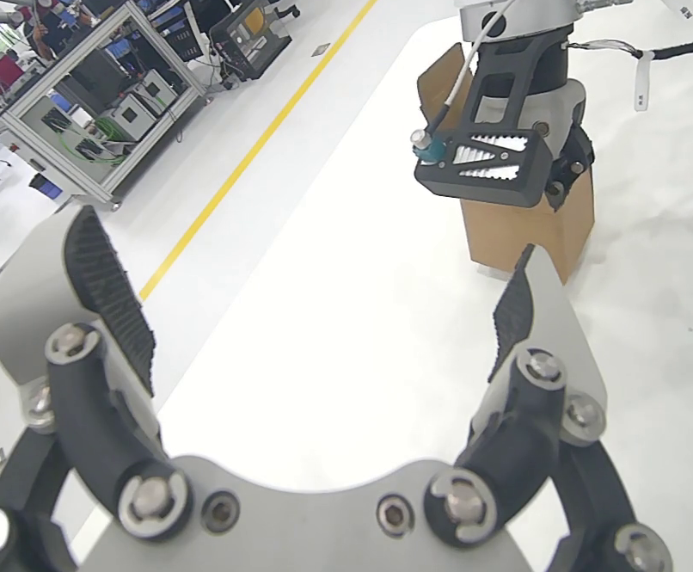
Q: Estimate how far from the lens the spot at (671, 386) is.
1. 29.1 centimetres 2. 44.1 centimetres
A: 1. 29.1 centimetres
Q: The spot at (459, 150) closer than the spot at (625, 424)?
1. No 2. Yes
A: 2. Yes
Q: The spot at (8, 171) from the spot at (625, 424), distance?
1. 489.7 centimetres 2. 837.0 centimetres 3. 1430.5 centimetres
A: 2. 837.0 centimetres
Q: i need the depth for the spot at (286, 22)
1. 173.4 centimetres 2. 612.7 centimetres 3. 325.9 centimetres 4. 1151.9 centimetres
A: 3. 325.9 centimetres
